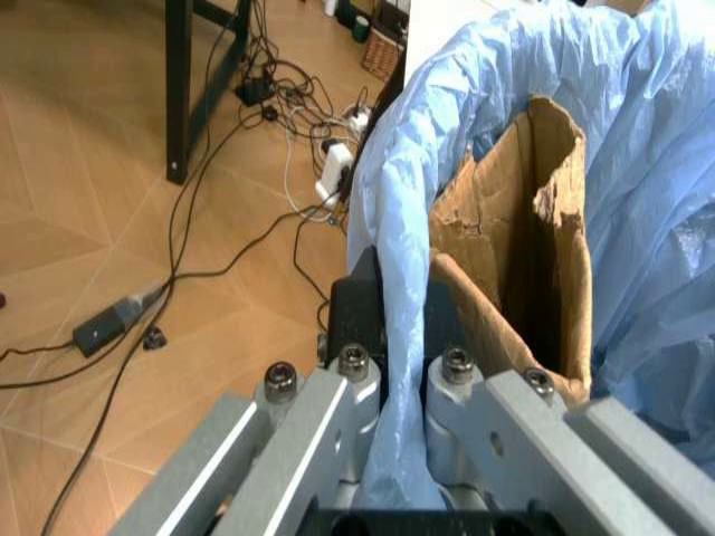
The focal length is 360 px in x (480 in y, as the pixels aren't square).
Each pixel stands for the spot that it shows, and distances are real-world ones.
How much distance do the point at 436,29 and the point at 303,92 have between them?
144.6 cm

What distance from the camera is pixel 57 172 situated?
3.413 ft

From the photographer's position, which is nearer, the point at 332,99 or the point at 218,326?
the point at 218,326

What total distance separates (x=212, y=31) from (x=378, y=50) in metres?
0.856

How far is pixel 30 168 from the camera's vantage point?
101.5 centimetres

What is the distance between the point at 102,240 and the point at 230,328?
1.305 feet

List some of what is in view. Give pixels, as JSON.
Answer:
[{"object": "crushed brown cardboard carton", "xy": [514, 247]}]

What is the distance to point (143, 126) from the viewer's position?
1.244 meters

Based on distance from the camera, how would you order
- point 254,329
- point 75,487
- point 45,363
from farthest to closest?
point 254,329
point 45,363
point 75,487

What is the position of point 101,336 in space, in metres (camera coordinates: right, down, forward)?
(-0.597, 0.113, 0.836)

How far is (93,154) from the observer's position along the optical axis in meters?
1.114

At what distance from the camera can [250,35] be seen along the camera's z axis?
1761 mm

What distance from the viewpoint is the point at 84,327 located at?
0.829m

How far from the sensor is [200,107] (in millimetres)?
1289

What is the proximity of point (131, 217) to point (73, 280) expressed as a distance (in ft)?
0.687

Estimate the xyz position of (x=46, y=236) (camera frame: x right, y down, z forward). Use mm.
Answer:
(-811, -70, 934)

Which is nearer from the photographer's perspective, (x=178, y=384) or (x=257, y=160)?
(x=178, y=384)

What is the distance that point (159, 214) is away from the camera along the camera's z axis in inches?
43.01
